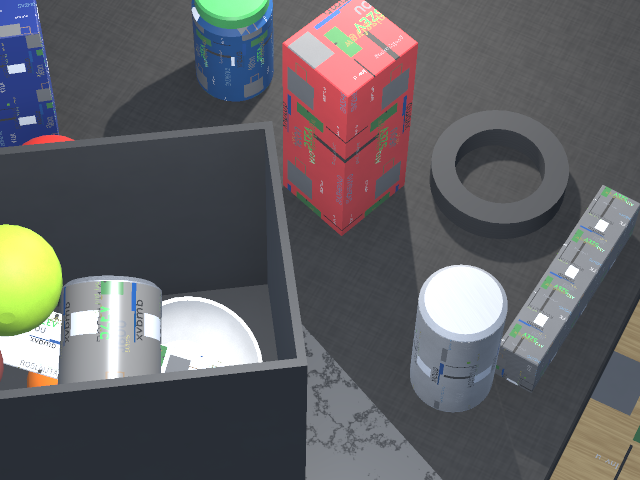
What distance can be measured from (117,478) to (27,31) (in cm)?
35.7

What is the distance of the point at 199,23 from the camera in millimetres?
1489

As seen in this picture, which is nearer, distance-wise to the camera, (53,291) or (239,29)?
(53,291)

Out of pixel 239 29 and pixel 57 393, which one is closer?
pixel 57 393

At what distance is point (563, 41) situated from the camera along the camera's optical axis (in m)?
1.606

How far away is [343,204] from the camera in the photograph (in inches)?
57.15

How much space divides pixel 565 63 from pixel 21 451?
0.636 metres

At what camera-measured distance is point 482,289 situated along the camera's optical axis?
1.325 metres

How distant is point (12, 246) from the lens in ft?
3.993

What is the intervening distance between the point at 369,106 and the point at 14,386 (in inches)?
14.01

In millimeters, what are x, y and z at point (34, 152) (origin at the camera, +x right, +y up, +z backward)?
(-202, 62, -1266)

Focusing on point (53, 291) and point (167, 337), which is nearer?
point (53, 291)

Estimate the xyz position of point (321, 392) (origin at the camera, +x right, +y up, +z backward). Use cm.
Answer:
(0.1, -12.0, -141.3)

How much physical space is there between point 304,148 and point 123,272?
0.176m

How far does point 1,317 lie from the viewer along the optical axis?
4.001 ft

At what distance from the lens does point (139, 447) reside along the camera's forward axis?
1246mm

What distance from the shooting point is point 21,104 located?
1.456 meters
